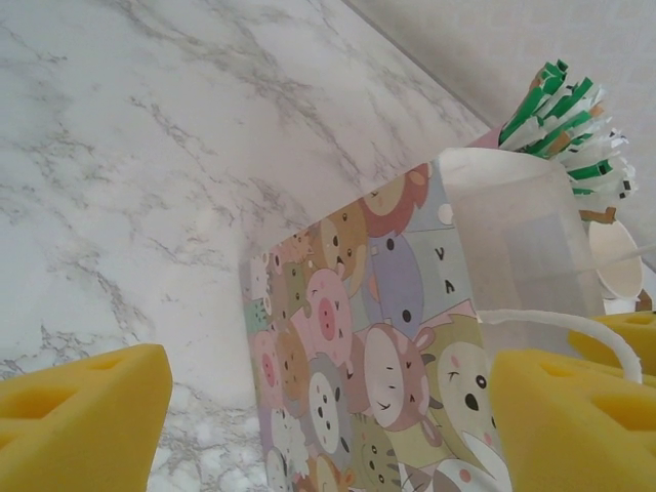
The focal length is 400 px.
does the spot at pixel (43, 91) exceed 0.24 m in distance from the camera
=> yes
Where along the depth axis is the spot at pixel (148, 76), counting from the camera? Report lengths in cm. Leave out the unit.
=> 41.0
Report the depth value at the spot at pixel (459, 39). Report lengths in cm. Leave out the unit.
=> 59.1
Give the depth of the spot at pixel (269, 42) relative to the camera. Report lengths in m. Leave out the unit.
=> 0.494
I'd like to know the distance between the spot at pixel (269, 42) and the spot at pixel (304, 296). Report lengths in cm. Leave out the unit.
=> 36.6
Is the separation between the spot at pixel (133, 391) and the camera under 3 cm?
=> no
